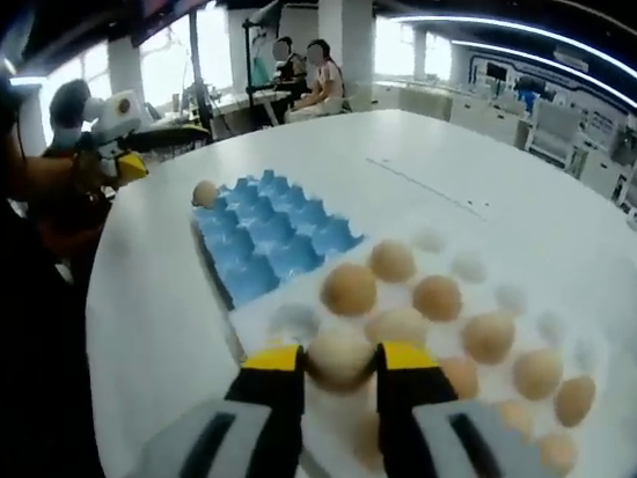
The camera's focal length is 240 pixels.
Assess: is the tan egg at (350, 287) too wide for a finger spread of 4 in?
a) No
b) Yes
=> a) No
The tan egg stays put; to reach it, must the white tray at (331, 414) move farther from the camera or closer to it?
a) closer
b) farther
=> b) farther
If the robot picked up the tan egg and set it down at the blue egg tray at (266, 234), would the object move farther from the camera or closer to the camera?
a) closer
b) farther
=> b) farther
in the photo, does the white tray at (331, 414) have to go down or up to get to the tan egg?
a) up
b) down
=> a) up
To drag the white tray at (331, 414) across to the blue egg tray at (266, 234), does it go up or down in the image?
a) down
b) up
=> b) up
